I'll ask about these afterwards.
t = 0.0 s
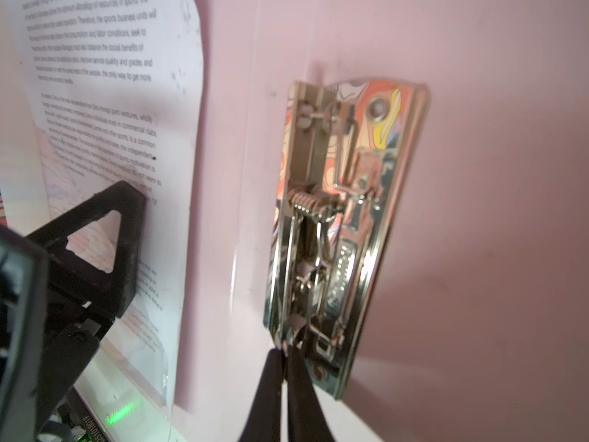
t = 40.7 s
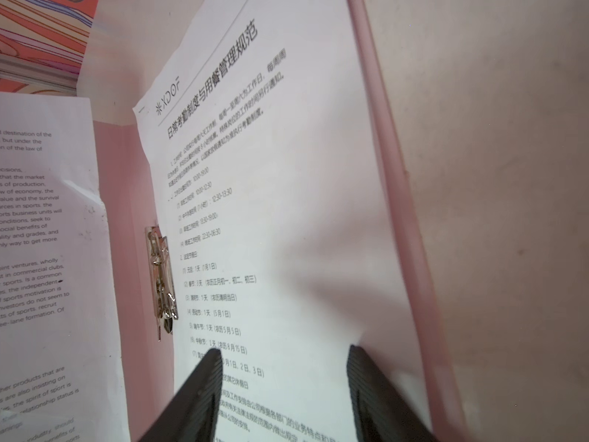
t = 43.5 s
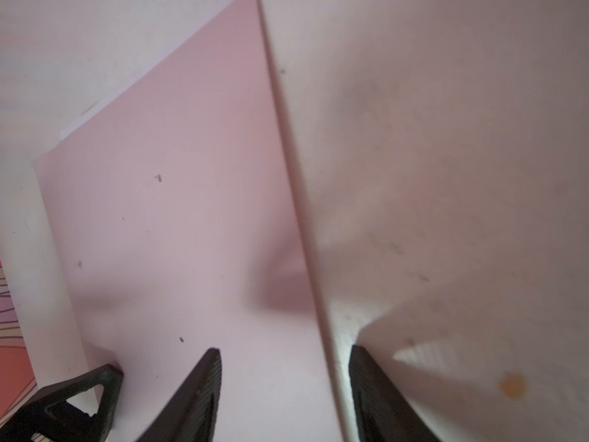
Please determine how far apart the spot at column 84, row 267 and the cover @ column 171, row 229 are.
roughly 137 mm

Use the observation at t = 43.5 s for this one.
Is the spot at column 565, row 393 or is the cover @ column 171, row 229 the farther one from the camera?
the cover @ column 171, row 229

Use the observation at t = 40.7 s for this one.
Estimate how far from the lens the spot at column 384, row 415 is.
roughly 64 mm

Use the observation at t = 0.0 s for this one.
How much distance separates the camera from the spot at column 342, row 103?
roughly 68 mm

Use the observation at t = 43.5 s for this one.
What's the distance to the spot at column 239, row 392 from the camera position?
roughly 134 mm

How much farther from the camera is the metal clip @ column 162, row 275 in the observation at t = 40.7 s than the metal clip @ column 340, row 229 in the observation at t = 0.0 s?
146 mm

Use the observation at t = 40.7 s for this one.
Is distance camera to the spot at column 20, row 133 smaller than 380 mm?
yes

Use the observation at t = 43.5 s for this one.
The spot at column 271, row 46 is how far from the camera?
roughly 90 mm

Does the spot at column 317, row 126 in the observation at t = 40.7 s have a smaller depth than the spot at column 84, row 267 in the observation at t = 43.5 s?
yes

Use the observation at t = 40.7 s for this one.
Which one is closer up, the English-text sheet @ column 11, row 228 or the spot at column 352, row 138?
the spot at column 352, row 138

